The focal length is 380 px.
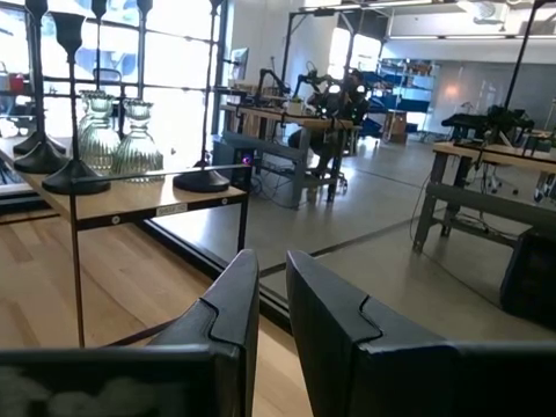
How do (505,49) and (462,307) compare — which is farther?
(505,49)

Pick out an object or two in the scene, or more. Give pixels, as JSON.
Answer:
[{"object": "glass holders", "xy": [140, 146]}]

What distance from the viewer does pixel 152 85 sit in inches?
170.69

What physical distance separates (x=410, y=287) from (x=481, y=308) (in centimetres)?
39.3

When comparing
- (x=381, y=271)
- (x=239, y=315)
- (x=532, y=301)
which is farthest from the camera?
(x=381, y=271)

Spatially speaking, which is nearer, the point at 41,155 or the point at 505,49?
the point at 41,155

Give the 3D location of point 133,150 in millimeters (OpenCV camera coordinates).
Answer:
(-172, -70, 435)

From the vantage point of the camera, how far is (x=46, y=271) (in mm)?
483

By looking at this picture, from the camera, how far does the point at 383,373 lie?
0.06m

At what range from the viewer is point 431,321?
83.26 inches

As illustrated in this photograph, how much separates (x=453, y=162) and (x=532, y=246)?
1.18 m

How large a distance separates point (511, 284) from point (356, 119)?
2372 millimetres

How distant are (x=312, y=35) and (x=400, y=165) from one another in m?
2.09

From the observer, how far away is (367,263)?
271.9 centimetres

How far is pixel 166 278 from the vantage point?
513 mm

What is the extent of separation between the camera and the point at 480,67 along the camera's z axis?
4808 mm

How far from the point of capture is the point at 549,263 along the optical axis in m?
2.13

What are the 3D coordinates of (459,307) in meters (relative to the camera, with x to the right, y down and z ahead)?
(1.048, 0.576, 2.290)
